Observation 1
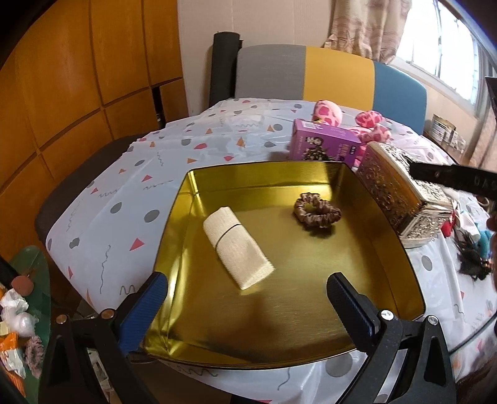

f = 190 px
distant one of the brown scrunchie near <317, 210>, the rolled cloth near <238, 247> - the brown scrunchie
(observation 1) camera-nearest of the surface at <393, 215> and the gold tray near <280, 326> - the gold tray near <280, 326>
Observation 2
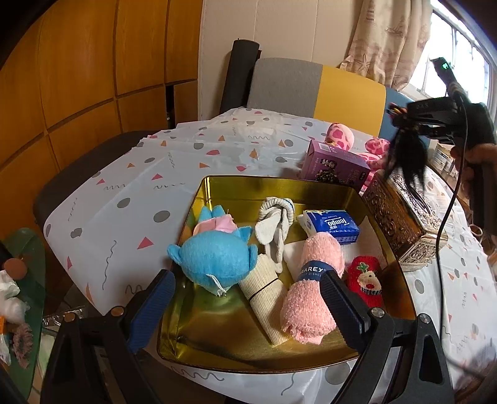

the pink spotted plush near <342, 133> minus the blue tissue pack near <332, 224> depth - 13.2 cm
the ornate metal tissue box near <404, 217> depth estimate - 21.7 cm
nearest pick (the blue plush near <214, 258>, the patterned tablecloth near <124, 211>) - the blue plush
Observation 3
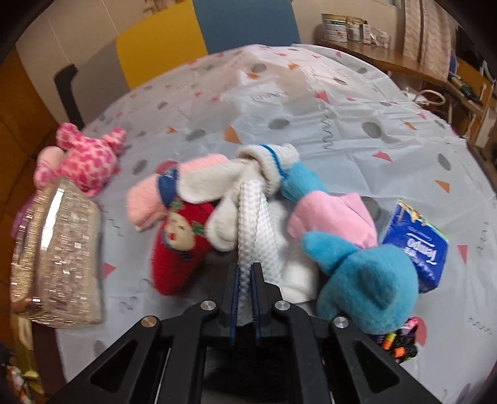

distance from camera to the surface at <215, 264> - 16.6 cm
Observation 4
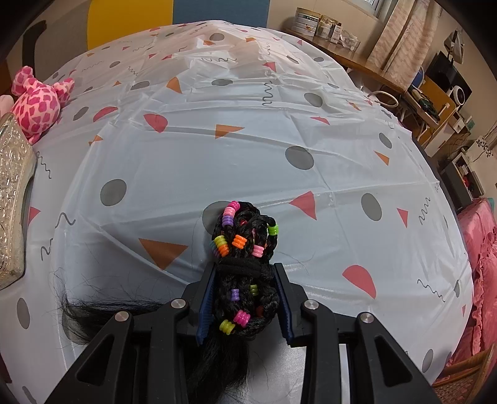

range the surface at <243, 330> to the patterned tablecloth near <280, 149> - 16.1 cm
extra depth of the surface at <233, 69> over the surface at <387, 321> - 12.3 cm
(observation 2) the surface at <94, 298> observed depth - 18.9 cm
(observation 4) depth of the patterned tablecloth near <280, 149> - 18.0 cm
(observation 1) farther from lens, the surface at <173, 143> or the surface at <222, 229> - the surface at <173, 143>
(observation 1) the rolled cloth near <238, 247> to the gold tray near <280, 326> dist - 9.9 cm
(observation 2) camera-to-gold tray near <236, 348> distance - 16.8 cm
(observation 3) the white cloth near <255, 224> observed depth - 12.6 cm
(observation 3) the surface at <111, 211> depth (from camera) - 23.2 cm
